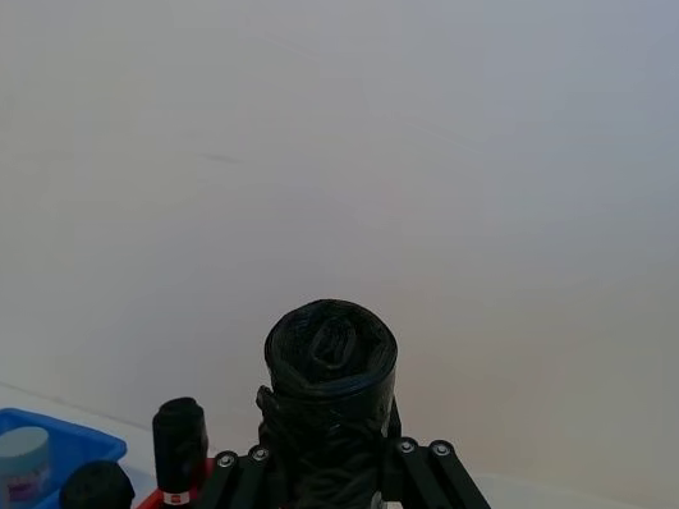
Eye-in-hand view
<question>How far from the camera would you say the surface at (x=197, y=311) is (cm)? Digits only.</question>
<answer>56.0</answer>
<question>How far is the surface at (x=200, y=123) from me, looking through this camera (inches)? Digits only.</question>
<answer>19.9</answer>
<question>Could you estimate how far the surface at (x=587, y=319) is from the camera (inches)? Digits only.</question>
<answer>16.3</answer>
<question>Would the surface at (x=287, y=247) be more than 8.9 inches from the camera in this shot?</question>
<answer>Yes</answer>
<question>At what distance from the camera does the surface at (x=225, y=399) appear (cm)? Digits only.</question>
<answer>57.8</answer>
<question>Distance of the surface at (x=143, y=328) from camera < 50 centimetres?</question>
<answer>No</answer>
